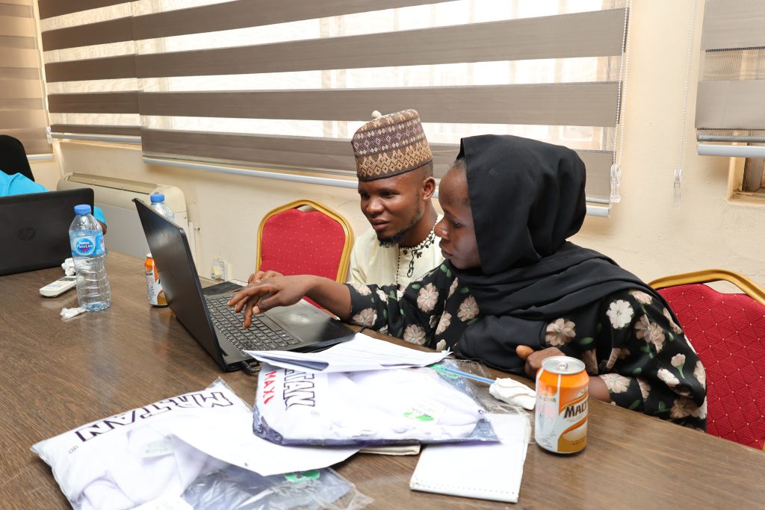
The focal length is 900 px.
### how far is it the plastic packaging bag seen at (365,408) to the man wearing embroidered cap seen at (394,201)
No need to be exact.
Approximately 80 cm.

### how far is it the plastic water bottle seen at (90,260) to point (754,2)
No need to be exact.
Approximately 138 cm.

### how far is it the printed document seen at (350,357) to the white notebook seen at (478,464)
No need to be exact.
Approximately 27 cm.

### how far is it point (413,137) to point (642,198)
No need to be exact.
Approximately 54 cm.

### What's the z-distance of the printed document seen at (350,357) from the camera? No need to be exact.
Maybe 129 cm.

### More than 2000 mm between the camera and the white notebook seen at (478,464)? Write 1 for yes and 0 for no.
0

